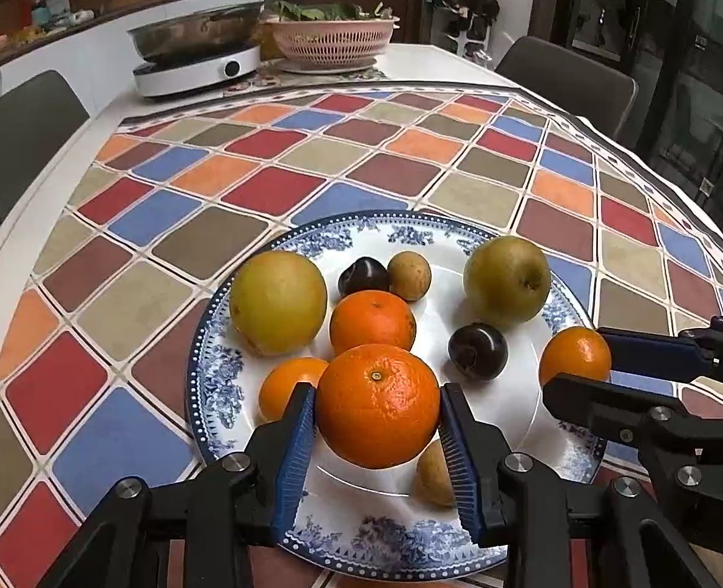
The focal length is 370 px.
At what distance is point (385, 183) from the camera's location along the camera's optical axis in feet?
1.00

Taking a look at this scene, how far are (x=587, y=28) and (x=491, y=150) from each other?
249.0 cm

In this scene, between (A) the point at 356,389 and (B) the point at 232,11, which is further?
(B) the point at 232,11

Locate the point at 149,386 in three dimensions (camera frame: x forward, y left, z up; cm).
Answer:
(17.0, 11.2, -4.8)

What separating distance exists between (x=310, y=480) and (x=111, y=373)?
0.421 feet

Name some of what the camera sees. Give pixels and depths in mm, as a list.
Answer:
- blue-and-white plate [393,551]: 114 mm
- steel pan [196,53]: 486 mm

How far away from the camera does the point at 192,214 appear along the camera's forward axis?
27.3cm

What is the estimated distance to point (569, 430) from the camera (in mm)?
147

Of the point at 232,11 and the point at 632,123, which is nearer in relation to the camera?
the point at 232,11

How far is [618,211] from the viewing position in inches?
12.14

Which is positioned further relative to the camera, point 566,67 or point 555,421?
point 566,67

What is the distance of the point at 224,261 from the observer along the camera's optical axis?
23.5 cm

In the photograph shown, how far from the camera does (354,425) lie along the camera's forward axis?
0.10 metres

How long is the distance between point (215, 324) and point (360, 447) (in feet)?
0.39

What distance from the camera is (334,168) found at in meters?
0.32

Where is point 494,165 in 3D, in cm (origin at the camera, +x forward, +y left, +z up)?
(34.4, -13.3, 13.0)

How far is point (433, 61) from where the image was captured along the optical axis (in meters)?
0.74

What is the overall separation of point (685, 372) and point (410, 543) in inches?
5.03
